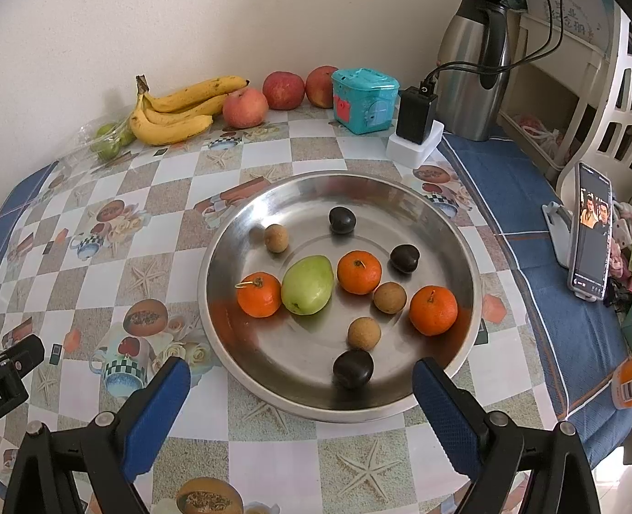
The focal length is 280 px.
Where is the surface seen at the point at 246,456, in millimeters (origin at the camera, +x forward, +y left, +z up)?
(164, 49, -144)

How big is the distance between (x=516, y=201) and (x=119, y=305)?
1.669ft

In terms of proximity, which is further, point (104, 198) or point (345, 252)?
point (104, 198)

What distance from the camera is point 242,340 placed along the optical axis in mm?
208

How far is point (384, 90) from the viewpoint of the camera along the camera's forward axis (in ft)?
1.107

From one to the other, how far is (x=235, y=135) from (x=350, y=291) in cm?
31.7

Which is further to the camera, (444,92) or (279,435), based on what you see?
(444,92)

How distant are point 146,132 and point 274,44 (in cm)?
28.3

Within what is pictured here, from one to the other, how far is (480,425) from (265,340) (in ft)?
0.596

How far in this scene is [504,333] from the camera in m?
0.214

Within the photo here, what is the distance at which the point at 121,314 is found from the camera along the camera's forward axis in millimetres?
232

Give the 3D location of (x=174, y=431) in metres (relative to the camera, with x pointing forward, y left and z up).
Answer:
(0.171, 0.112, -0.136)

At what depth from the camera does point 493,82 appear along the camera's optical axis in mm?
283

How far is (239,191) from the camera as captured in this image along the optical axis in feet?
1.059

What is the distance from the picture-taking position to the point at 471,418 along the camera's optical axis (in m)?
0.065

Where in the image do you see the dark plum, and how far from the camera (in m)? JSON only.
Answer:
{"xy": [352, 368], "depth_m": 0.185}

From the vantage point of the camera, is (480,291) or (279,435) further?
(480,291)

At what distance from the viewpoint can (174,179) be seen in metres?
0.345
